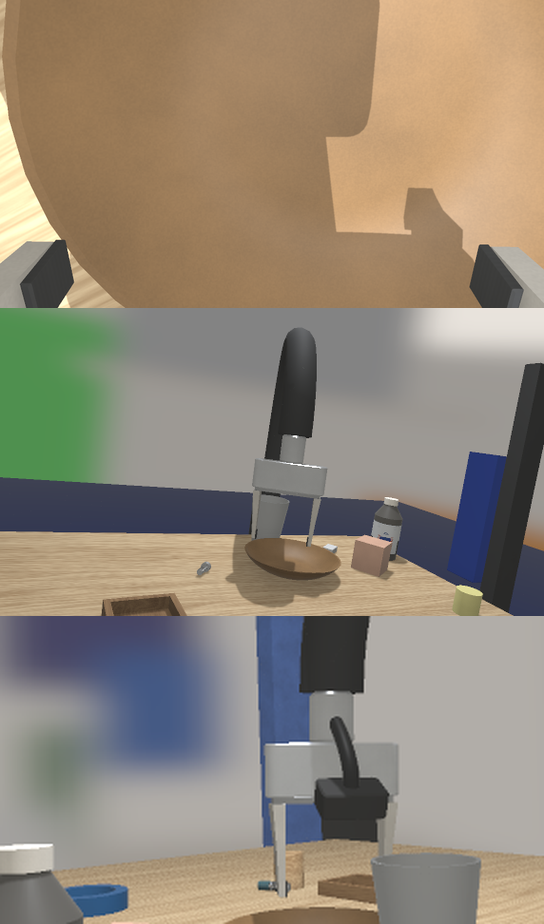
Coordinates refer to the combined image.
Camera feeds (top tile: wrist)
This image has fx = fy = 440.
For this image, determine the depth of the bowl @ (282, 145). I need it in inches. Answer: Around 5.6 in.
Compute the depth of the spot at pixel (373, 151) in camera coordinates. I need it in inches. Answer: It's about 5.6 in away.
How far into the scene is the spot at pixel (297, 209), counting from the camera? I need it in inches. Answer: It's about 5.9 in away.
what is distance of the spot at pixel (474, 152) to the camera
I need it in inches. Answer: About 5.6 in.
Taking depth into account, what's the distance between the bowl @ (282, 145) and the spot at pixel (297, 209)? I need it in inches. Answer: My estimate is 1.0 in.
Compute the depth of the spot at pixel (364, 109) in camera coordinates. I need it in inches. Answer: Roughly 5.4 in from the viewpoint.
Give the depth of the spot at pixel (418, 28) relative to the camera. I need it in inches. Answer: 5.0 in.
